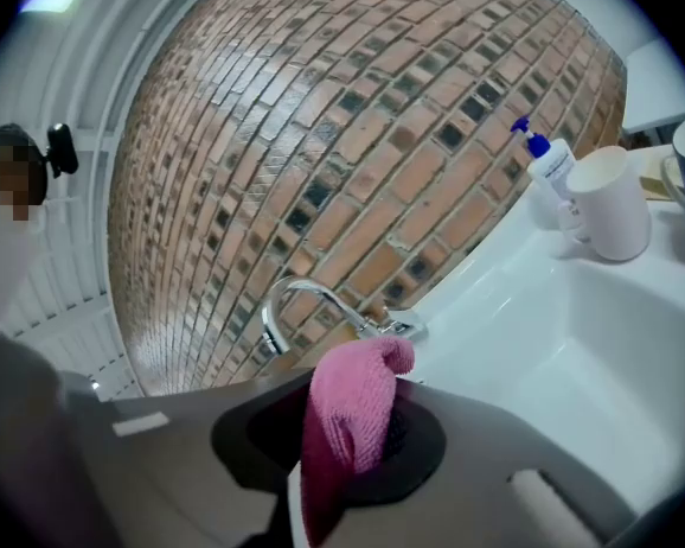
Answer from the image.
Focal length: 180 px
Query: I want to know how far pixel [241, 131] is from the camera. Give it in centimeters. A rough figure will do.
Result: ~31 cm.
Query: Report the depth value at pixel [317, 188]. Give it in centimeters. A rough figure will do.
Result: ~32 cm.
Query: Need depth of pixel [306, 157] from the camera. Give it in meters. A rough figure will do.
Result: ~0.30 m.
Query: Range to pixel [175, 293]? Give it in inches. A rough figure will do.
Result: ~20 in.
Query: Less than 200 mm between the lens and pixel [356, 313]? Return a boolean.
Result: False
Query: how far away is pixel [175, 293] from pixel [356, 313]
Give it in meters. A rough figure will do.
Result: ~0.67 m.
